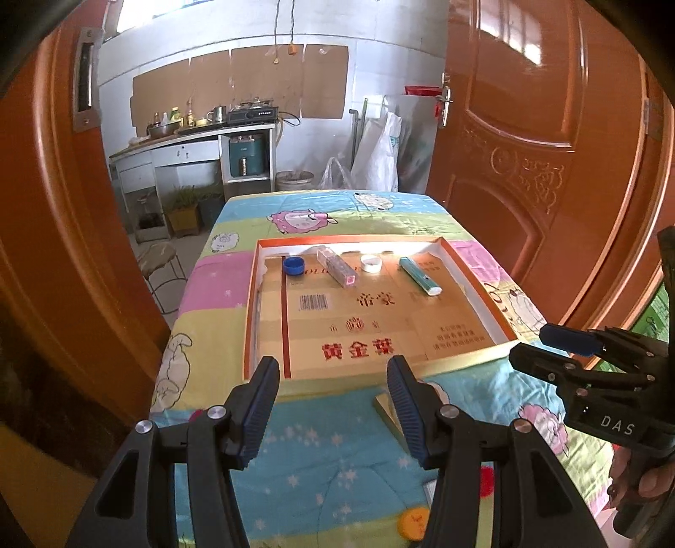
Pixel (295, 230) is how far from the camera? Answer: approximately 455 millimetres
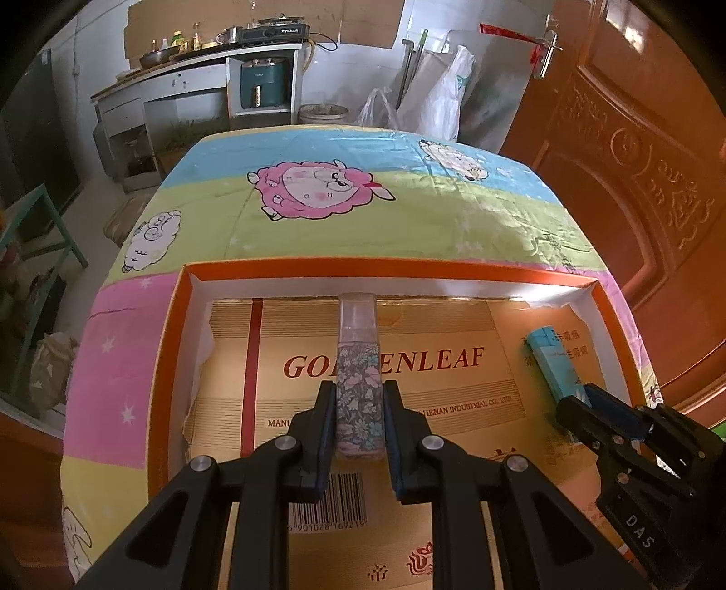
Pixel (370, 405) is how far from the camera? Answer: approximately 107 millimetres
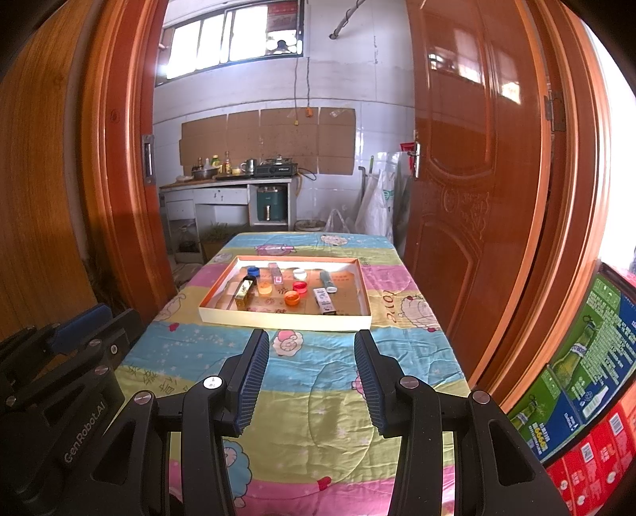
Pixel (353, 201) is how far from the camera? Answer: approximately 2244 millimetres
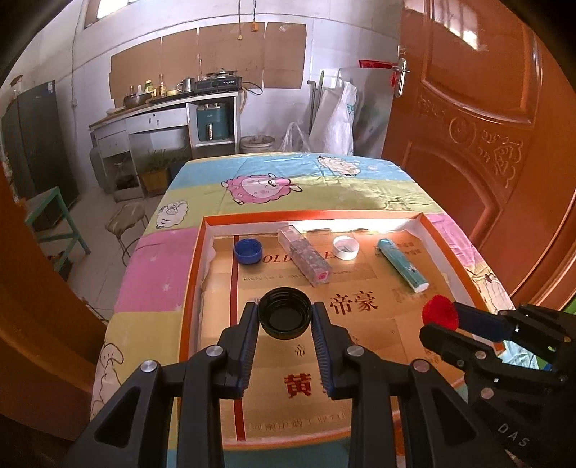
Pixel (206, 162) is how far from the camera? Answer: approximately 455 millimetres
